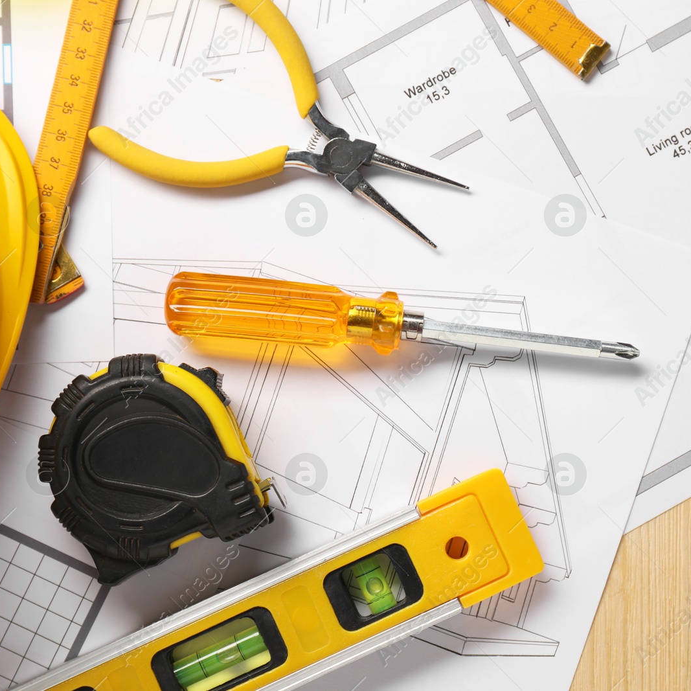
I'm about to grab the tape measure seen at 149,463. How wide is it?

0.082 metres.

